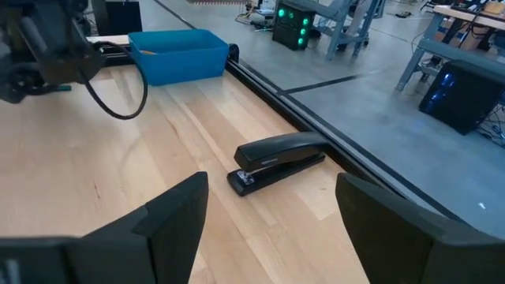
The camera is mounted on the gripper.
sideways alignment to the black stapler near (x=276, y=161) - Right 0.021 m.
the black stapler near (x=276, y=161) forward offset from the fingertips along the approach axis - 0.202 m.
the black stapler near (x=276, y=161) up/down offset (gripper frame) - Down 0.085 m.
